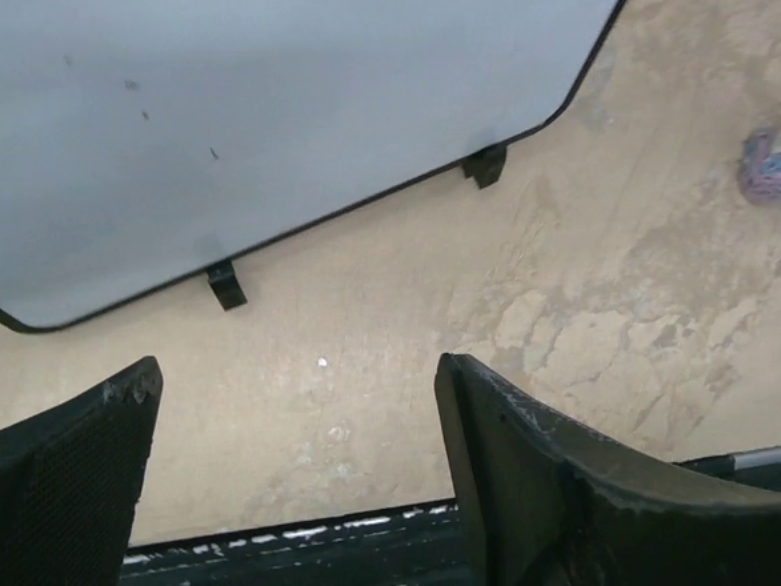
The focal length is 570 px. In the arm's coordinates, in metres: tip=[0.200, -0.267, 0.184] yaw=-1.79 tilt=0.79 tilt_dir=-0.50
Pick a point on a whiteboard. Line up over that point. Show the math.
Whiteboard: at (71, 113)
Going straight down, the gripper lands at: (241, 298)
Gap right in the image ≈ -0.063 m
Gap up in the image ≈ 0.069 m
Image right, in the arm's axes = (cos(yaw), sin(yaw)) = (cos(-1.79), sin(-1.79)) = (-0.217, -0.976)
Image up, in the arm's axes = (-sin(yaw), cos(yaw)) = (0.976, -0.217)
Move = gap right * image right + gap up * image up = -0.063 * (-0.217, -0.976) + 0.069 * (0.976, -0.217) = (0.081, 0.047) m
Goal = tip + move = (0.200, -0.267) + (0.081, 0.047) = (0.281, -0.220) m
Distance to move = sqrt(0.081^2 + 0.047^2) = 0.094 m
Lined up to begin with (within 0.02 m)? 0.094 >= 0.02, so no
